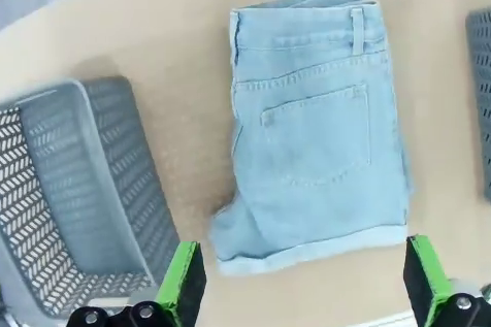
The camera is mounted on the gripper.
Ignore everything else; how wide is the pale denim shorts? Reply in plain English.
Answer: 19.6 centimeters wide.
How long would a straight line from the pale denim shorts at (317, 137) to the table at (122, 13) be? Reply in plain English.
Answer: Estimated: 29.3 centimeters.
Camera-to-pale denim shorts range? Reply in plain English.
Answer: It's about 44.4 centimeters away.
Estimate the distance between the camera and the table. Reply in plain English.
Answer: Around 42.7 centimeters.
